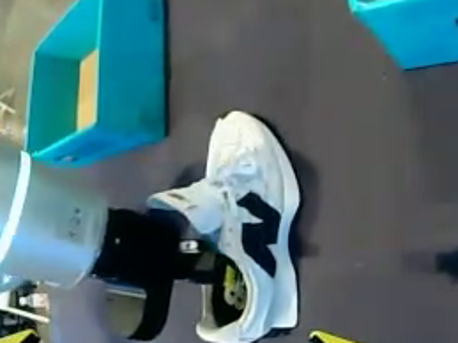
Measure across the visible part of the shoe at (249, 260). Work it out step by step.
Physical size ≈ 22.5 cm
Endpoints: (209, 152), (274, 328)
Size in pixels = √((274 - 209)² + (328 - 152)²) = 188 px
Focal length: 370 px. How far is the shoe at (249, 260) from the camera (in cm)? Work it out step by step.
Depth = focal length × physical size / size in pixels = 370 × 22.5 / 188 = 44.3 cm
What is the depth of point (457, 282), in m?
0.286
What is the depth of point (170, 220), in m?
0.361
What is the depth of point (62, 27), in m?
0.748
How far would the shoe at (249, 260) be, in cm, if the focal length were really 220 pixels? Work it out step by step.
Depth = focal length × physical size / size in pixels = 220 × 22.5 / 188 = 26.3 cm
